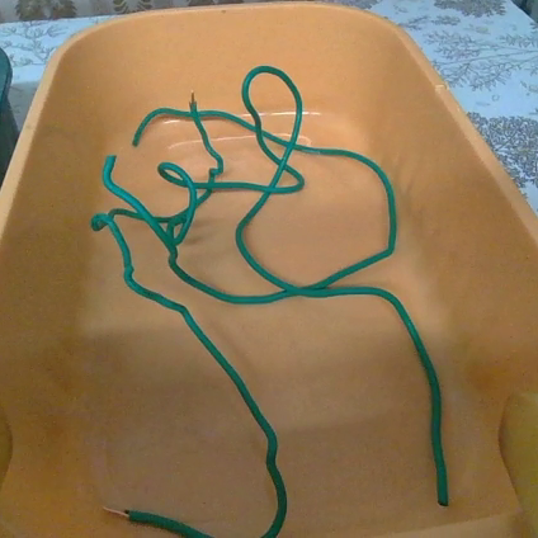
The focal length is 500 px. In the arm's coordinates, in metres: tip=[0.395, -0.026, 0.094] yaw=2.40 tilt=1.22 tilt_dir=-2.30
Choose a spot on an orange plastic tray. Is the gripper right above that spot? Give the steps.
Orange plastic tray: pixel (126, 418)
Where the gripper would land: (261, 531)
Gap right in the picture: about -0.046 m
Gap up in the picture: about 0.035 m
Picture right, in the arm's axes = (cos(yaw), sin(yaw)) = (cos(2.40), sin(2.40)) = (-0.737, 0.675)
Picture up, in the arm's axes = (-sin(yaw), cos(yaw)) = (-0.675, -0.737)
Move = gap right * picture right + gap up * picture up = -0.046 * (-0.737, 0.675) + 0.035 * (-0.675, -0.737) = (0.010, -0.057) m
New position = tip + move = (0.395, -0.026) + (0.010, -0.057) = (0.405, -0.083) m
Length of the move = sqrt(0.010^2 + (-0.057)^2) = 0.058 m
Lined up (within 0.02 m)? 0.058 >= 0.02, so no
